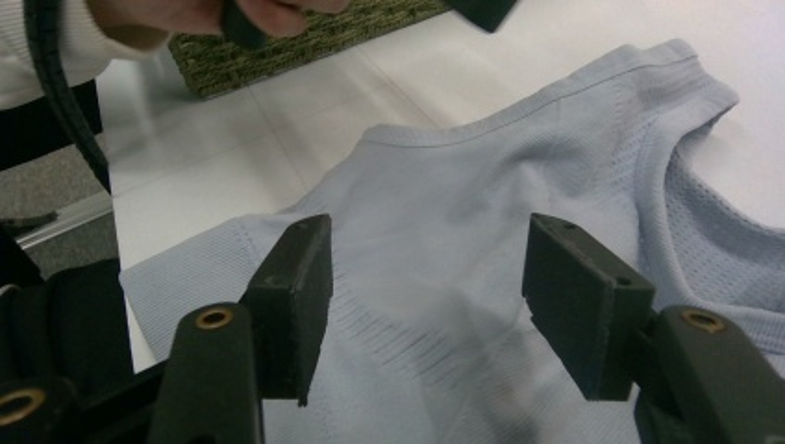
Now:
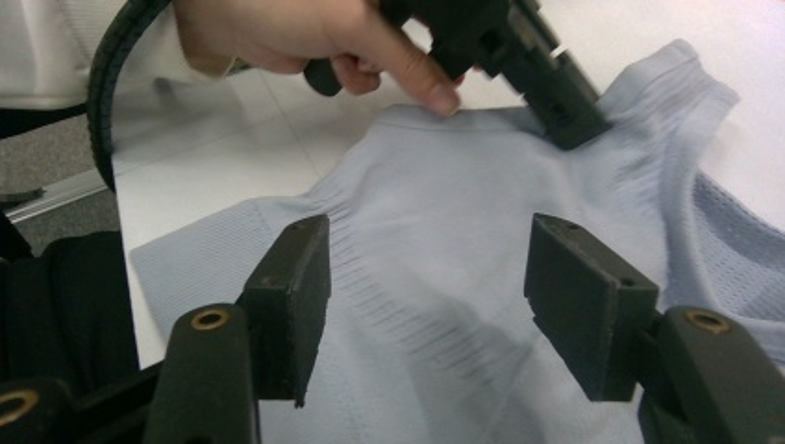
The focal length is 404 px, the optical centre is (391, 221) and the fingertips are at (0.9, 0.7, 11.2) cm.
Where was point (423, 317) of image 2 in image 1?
[396, 326]
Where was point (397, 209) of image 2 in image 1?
[378, 222]
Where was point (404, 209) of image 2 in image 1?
[385, 222]
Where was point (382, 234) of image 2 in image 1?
[363, 246]
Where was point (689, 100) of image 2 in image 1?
[675, 98]
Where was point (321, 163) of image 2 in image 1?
[308, 179]
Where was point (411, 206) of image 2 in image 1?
[392, 218]
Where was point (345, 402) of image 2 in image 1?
[322, 414]
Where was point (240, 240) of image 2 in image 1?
[228, 259]
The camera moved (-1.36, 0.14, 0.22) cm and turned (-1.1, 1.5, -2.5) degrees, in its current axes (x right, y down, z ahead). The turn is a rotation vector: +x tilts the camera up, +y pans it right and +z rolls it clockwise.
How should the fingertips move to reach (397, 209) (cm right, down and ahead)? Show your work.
Same point in image 1: (378, 222)
Lens distortion: small
Corrected for the turn = (378, 222) rotated by (1.1, -1.5, 2.5) degrees = (368, 213)
Disparity in x = 368 − 397 = -29 px
Pixels from centre = 368 − 391 = -23 px
Depth = (focal length × move right − pixels from centre × move ahead) / disparity = (404 × (-1.36) − (-23) × 0.22) / (-29) = (-549.44 − (-5.06)) / (-29) = -544.38 / (-29) = 18.8 cm
Right of the camera = (x − centre x) × depth / focal length = (397 − 391) × 18.8 / 404 = 0.3 cm
Down from the camera = (y − centre y) × depth / focal length = (209 − 221) × 18.8 / 404 = -0.6 cm
From the fingertips = (right, down, depth) − fingertips = (0.3, -0.6, 18.8) − (0.9, 0.7, 11.2) = (-0.6, -1.3, 7.6) cm
Between the fingers? no
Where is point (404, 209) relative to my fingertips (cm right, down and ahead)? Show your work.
Same point in image 1: (385, 222)
Lens distortion: small
Corrected for the turn = (385, 222) rotated by (1.1, -1.5, 2.5) degrees = (375, 214)
Disparity in x = 375 − 404 = -29 px
Pixels from centre = 375 − 391 = -16 px
Depth = (focal length × move right − pixels from centre × move ahead) / disparity = (404 × (-1.36) − (-16) × 0.22) / (-29) = (-549.44 − (-3.52)) / (-29) = -545.92 / (-29) = 18.8 cm
Right of the camera = (x − centre x) × depth / focal length = (404 − 391) × 18.8 / 404 = 0.6 cm
Down from the camera = (y − centre y) × depth / focal length = (209 − 221) × 18.8 / 404 = -0.6 cm
From the fingertips = (right, down, depth) − fingertips = (0.6, -0.6, 18.8) − (0.9, 0.7, 11.2) = (-0.3, -1.3, 7.6) cm
Between the fingers? no
